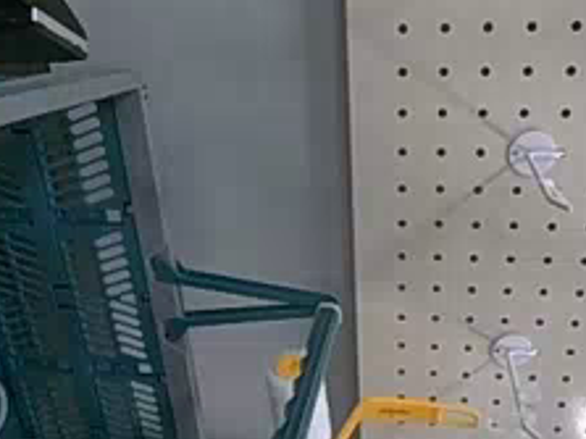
depth at the point at (484, 109) - 40.3 centimetres
estimated depth of the crate at (59, 277) - 40.8 centimetres
the point at (271, 177) depth from viewpoint - 49.6 centimetres
farther from lens, the point at (3, 143) or the point at (240, 69) - The point at (240, 69)
distance from camera to the point at (74, 161) - 37.5 centimetres
distance the crate at (59, 277) to the point at (395, 30) - 28.8 centimetres
